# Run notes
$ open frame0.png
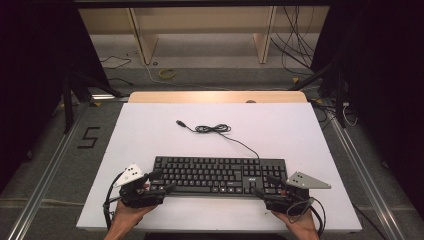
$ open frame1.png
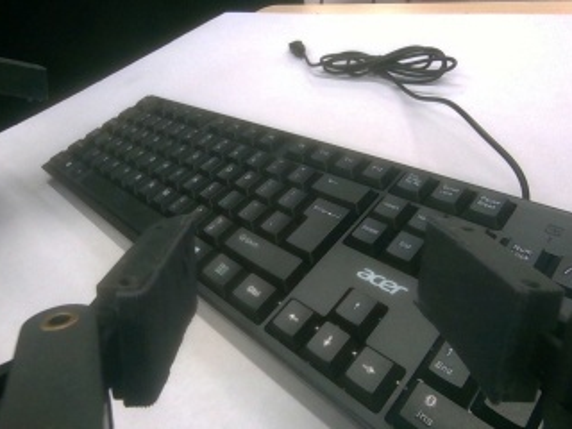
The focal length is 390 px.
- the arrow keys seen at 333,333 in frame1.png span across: 16 millimetres
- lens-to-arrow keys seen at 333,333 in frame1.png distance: 155 millimetres
